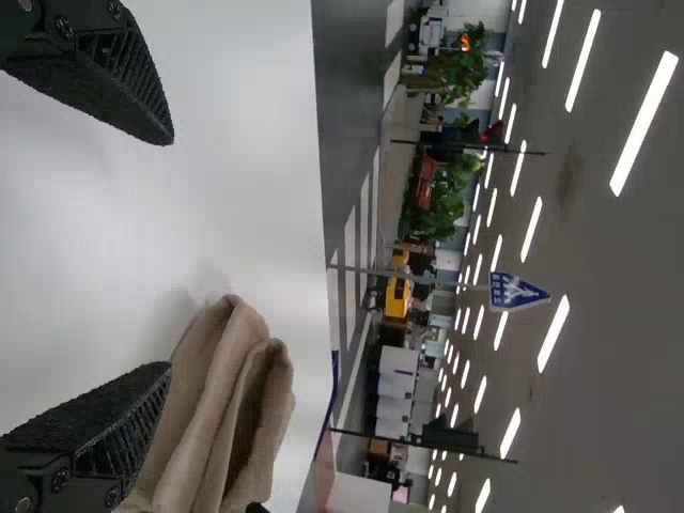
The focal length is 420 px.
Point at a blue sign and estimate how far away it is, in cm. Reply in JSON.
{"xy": [511, 294], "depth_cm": 343.2}
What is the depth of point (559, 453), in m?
4.64
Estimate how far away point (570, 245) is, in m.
5.17
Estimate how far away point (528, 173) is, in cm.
747.5
